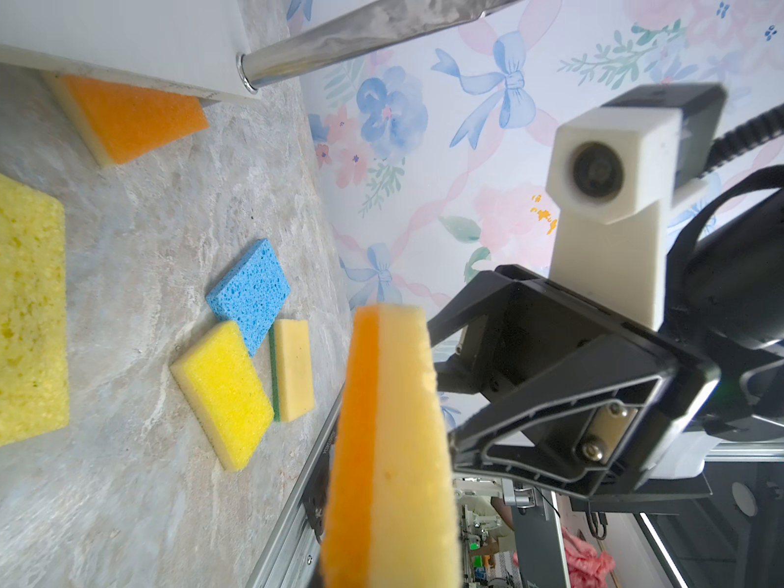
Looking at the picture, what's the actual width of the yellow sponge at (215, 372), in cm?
It's about 6.7 centimetres across.
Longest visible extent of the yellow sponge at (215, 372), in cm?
Best guess, 11.7 centimetres.
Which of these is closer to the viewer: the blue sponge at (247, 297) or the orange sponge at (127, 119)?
Closer: the orange sponge
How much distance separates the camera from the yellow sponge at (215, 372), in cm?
Somewhere near 28.9 centimetres.
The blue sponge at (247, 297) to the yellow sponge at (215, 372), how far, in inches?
I get 3.5 inches.
